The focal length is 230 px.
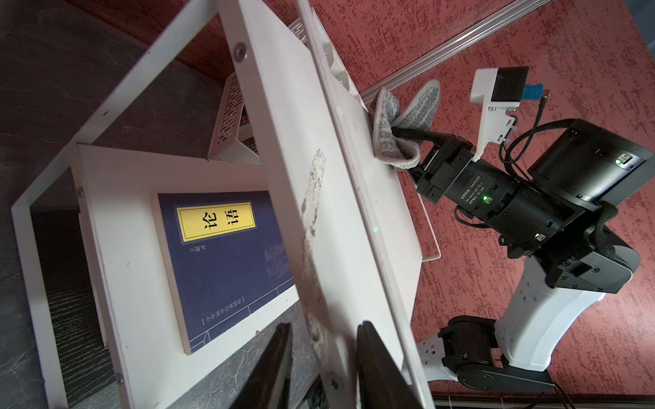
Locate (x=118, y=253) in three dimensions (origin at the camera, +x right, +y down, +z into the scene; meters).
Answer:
(-0.155, 0.036, 0.172)

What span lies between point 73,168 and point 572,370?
107.9 centimetres

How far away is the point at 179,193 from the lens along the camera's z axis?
0.721ft

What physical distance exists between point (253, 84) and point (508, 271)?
2.853ft

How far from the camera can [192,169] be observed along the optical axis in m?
0.244

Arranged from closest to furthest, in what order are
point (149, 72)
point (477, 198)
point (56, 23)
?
point (149, 72) < point (477, 198) < point (56, 23)

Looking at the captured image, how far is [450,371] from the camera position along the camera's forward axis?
1.272 feet

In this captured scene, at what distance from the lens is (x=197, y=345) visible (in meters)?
0.193

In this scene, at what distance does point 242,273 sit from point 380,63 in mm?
735

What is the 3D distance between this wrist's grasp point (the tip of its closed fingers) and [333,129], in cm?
10.3

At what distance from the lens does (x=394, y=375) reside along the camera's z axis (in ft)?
0.216

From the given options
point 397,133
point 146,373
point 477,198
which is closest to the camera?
point 146,373

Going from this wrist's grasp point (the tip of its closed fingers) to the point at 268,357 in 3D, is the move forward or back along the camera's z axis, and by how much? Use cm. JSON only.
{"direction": "back", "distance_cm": 2.2}

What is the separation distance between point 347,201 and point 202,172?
7.76 inches

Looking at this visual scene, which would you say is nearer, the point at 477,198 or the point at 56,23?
the point at 477,198

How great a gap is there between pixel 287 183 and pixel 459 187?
24.6 centimetres

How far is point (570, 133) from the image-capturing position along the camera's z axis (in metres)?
0.218

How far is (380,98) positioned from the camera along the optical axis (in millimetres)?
272

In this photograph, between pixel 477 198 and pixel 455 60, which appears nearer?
pixel 477 198

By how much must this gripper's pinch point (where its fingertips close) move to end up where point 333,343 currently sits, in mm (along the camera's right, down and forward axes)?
(3, -4, -15)

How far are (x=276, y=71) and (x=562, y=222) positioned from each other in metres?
0.300

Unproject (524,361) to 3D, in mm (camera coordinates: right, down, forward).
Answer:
(294, 219, 339)

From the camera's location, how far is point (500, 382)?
35.4 cm

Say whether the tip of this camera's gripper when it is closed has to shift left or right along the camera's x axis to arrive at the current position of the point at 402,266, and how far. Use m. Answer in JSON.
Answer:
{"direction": "right", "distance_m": 0.075}

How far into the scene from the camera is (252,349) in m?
0.443

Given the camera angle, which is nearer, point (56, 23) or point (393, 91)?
point (56, 23)

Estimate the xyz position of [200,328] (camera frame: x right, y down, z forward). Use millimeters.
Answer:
(-108, 102, 199)
